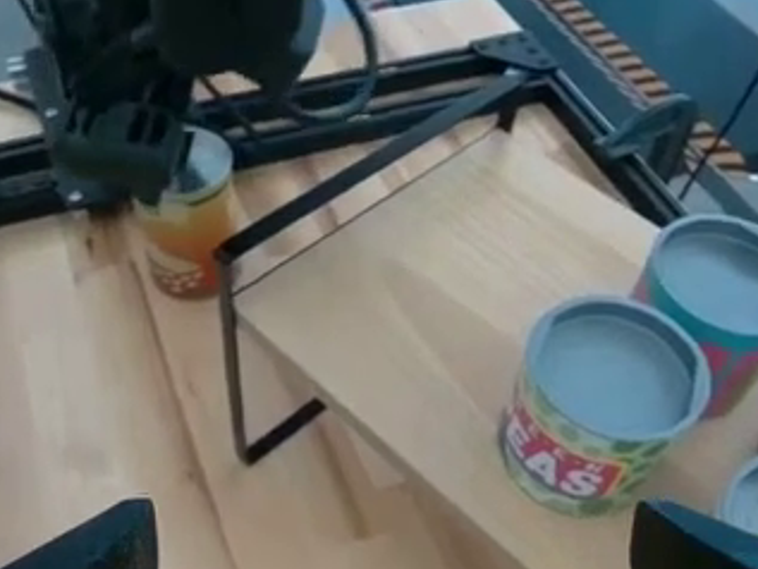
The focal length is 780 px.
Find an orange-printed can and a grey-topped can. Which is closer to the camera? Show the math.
Orange-printed can: pixel (187, 223), depth ~ 49.4 cm
Grey-topped can: pixel (613, 386), depth ~ 27.4 cm
Depths: 27.4 < 49.4
Answer: grey-topped can
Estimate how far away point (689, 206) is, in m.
1.840
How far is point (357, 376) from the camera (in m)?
0.338
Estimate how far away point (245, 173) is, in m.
0.636
